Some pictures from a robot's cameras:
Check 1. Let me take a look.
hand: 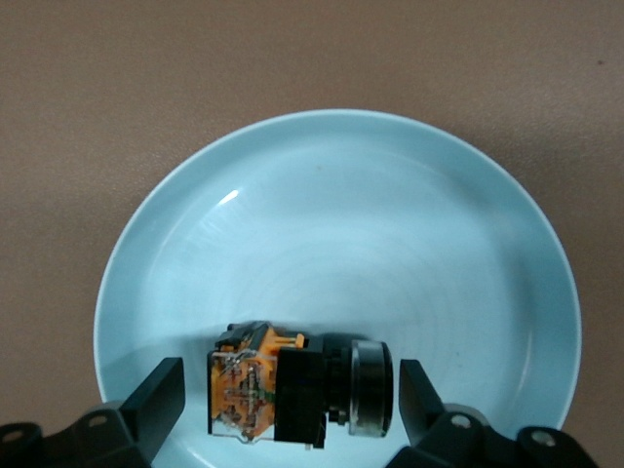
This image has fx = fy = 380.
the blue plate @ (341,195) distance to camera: 15cm.
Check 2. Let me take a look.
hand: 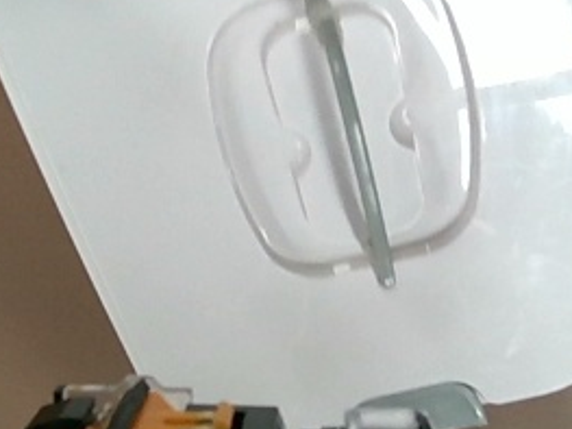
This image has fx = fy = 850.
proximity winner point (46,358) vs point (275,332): Point (275,332).
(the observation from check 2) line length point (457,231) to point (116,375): 31cm.
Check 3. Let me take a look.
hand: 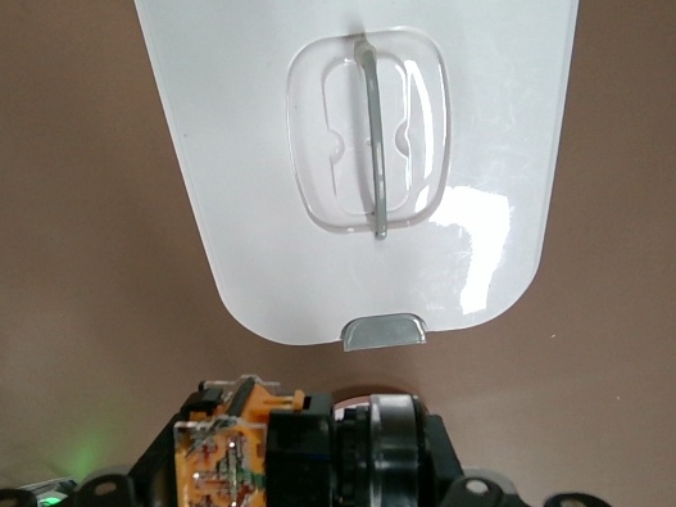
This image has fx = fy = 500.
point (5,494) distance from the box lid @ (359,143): 25cm.
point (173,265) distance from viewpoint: 52cm.
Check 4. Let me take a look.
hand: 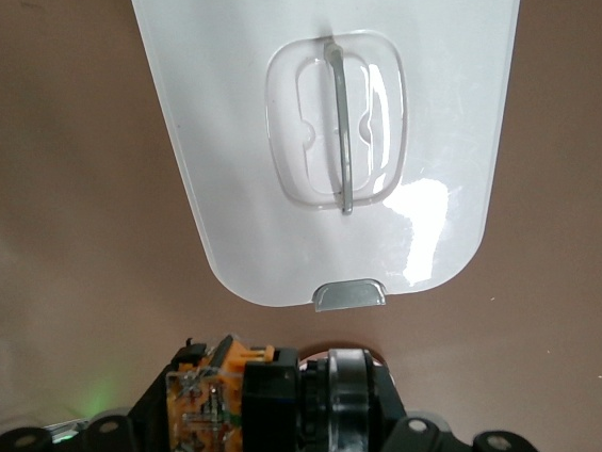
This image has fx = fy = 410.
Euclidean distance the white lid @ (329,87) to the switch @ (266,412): 22cm.
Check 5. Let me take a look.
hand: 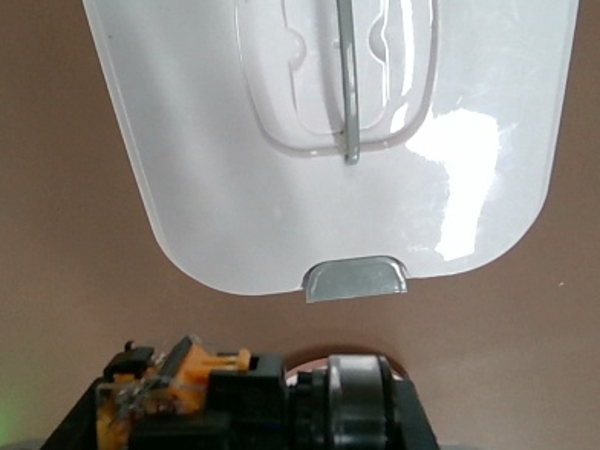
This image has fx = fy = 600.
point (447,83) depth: 30cm.
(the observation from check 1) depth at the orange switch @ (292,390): 13cm.
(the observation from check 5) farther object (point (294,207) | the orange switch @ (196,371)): Point (294,207).
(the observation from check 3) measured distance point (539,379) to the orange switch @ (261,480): 59cm.
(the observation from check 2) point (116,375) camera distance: 58cm.
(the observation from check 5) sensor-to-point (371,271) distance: 37cm.
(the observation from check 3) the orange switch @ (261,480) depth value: 12cm.
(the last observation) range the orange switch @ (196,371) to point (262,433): 2cm.
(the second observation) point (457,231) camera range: 35cm.
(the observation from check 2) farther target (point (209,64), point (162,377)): Point (162,377).
